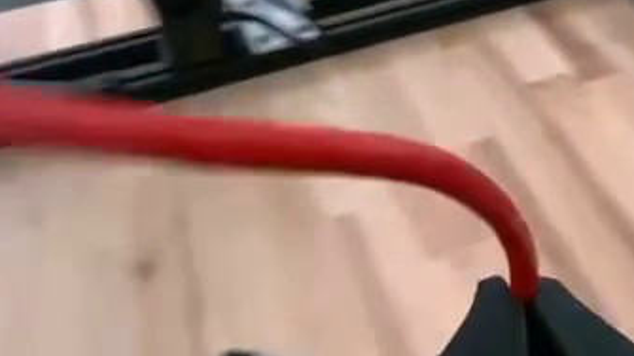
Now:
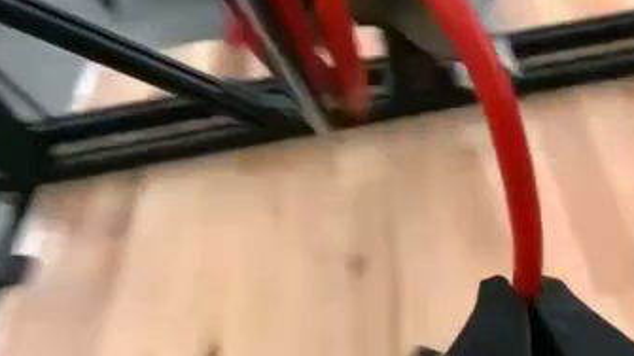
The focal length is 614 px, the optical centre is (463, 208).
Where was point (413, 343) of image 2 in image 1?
[219, 349]
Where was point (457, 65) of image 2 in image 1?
[249, 27]
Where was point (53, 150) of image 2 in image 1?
out of view
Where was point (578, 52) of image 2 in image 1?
[383, 5]
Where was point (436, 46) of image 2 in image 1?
[212, 5]
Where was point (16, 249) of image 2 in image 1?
out of view
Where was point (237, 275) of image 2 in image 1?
out of view
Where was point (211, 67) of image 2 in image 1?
out of view
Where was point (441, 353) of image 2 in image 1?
out of view
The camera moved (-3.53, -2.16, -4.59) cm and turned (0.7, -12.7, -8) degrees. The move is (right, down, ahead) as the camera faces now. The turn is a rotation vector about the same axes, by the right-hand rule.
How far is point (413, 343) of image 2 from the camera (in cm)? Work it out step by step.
Match in image 1: (219, 349)
Lens distortion: small
Corrected for the turn = (219, 349) rotated by (-0.7, 12.7, 8) degrees = (349, 324)
Disparity in x = 349 - 413 = -64 px
Pixels from centre = 349 - 463 = -114 px
Depth = (focal length * move right - pixels from centre * move ahead) / disparity = (614 * (-3.53) - (-114) * (-4.59)) / (-64) = (-2167.42 - 523.26) / (-64) = -2690.68 / (-64) = 42.0 cm
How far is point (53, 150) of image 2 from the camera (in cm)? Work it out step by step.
Match in image 1: out of view, so can't triangulate
Depth ≈ 56.7 cm
